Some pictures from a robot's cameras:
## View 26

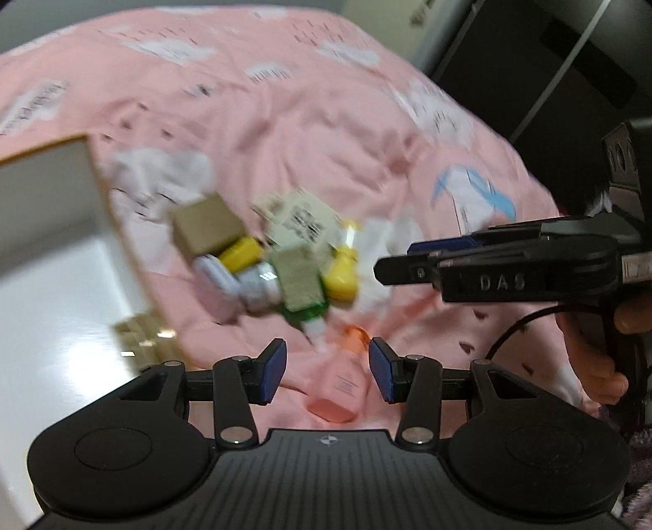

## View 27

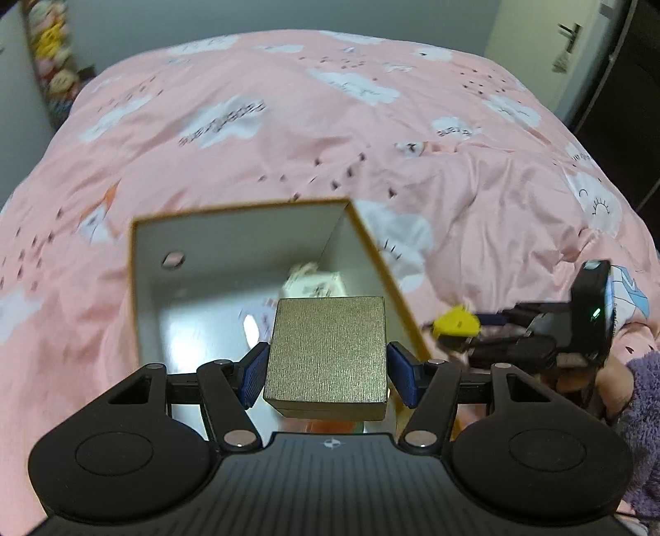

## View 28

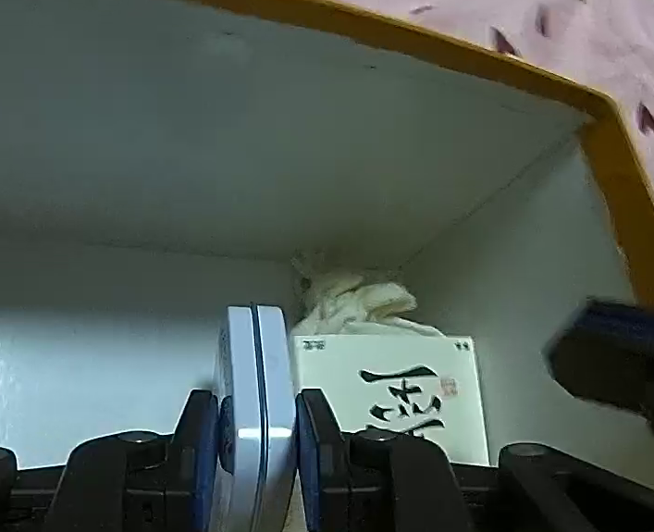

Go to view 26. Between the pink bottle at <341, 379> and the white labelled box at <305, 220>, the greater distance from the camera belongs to the white labelled box.
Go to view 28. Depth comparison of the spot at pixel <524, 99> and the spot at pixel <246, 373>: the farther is the spot at pixel <524, 99>.
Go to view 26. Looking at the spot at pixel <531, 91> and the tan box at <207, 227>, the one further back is the spot at pixel <531, 91>.
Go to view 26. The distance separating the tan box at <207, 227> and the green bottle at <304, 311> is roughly 12 centimetres.
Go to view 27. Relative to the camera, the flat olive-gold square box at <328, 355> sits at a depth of 13 centimetres.
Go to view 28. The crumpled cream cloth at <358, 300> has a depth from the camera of 22 centimetres.
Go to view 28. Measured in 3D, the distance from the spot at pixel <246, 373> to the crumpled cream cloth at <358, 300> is 8 centimetres.
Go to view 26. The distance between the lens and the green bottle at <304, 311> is 29 centimetres.
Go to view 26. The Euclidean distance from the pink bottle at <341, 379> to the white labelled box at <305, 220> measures 17 centimetres.
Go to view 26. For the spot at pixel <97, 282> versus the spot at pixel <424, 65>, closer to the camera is the spot at pixel <97, 282>.
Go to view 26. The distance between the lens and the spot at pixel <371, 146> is 37 centimetres.
